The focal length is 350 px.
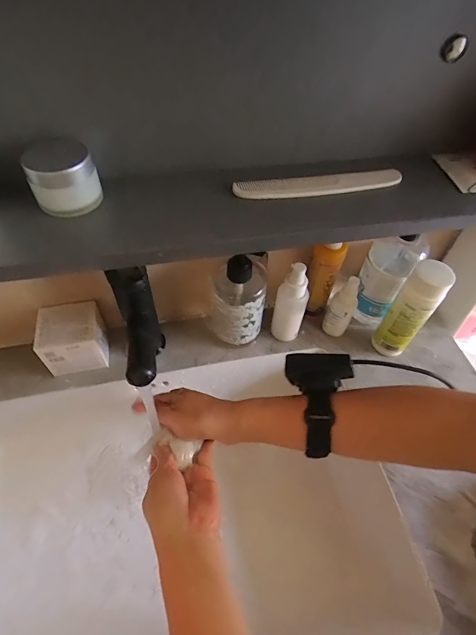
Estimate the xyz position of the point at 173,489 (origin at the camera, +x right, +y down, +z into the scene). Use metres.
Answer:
(-0.061, 0.161, 0.332)

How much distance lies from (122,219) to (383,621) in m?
0.498

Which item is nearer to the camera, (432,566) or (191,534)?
(191,534)

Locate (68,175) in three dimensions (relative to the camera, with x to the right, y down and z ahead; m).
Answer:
(-0.130, -0.108, 0.269)

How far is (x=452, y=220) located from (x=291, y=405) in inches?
8.95

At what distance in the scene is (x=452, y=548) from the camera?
381mm

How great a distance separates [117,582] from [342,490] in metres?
0.305

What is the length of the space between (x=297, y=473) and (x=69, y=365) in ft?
1.090

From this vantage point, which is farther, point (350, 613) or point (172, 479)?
point (350, 613)

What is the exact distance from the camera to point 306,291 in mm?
461

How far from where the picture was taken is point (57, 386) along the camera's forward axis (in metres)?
0.471

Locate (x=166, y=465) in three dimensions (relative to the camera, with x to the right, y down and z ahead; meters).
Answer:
(-0.072, 0.149, 0.356)

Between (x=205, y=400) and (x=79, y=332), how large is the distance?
0.183 m

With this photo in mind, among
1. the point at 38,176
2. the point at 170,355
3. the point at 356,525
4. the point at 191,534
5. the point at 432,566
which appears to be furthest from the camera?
the point at 170,355

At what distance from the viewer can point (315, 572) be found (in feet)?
1.374

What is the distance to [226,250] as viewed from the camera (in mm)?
302

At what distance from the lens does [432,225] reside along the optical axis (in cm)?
31.5

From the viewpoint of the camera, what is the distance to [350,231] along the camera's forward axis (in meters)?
0.302

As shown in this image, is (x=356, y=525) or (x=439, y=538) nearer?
(x=439, y=538)

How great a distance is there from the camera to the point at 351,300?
1.562 ft

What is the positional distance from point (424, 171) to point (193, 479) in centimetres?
38.9

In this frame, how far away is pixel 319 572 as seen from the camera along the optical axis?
418 mm

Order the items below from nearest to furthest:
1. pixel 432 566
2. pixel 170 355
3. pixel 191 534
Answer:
1. pixel 191 534
2. pixel 432 566
3. pixel 170 355
